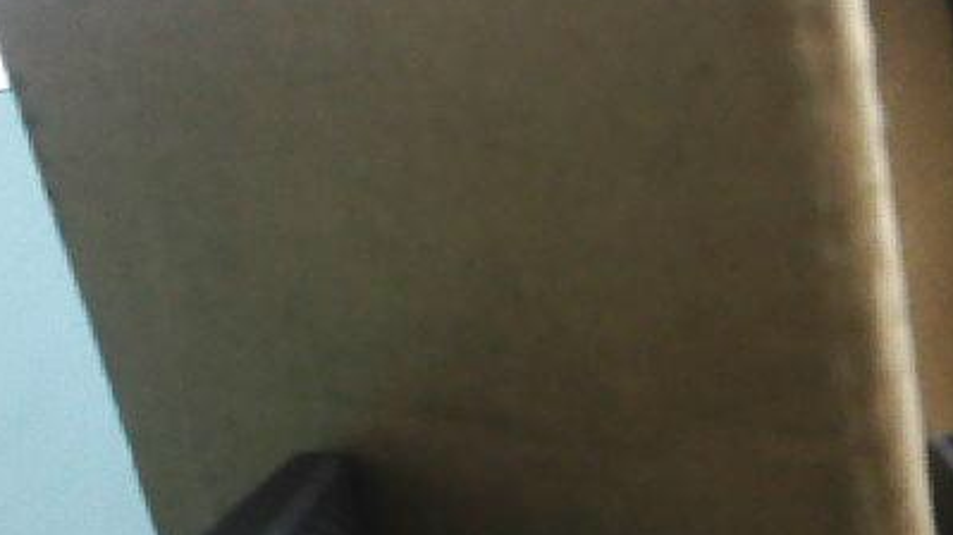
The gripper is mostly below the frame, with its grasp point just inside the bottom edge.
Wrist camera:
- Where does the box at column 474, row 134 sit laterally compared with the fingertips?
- left by 1.4 centimeters
